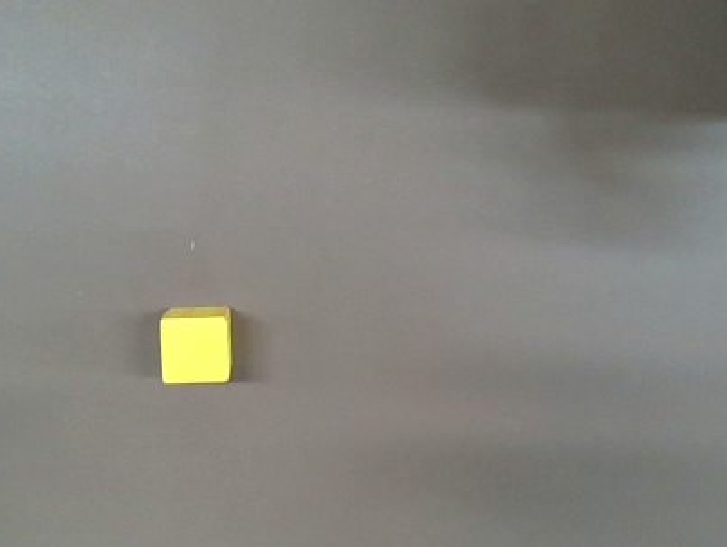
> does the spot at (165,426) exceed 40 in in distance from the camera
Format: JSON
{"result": false}
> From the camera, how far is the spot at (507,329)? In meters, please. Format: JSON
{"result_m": 0.579}
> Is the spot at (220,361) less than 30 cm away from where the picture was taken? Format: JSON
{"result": false}
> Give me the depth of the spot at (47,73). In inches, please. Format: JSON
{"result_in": 20.4}
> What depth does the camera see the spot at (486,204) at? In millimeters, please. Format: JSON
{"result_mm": 565}
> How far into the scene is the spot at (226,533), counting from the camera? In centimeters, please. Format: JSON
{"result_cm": 57.5}
